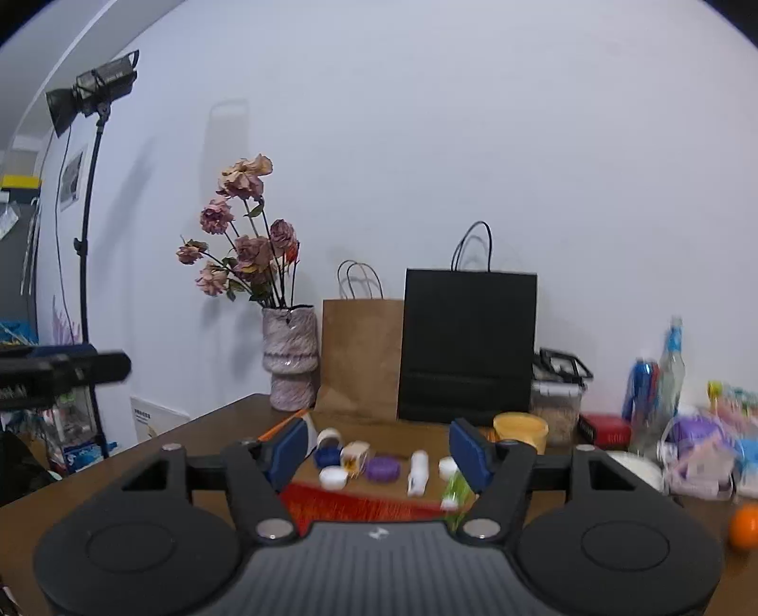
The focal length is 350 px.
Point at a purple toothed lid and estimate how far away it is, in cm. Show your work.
Location: (383, 467)
Endpoints: (365, 467), (400, 470)
Apparent size = √((400 - 365)² + (470 - 467)²) = 35 px
True size ≈ 5.4 cm
Distance = focal length × true size / apparent size = 350 × 5.4 / 35 = 54.0 cm
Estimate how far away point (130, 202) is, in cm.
110.6
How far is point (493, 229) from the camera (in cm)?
70.6
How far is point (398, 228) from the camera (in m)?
0.774
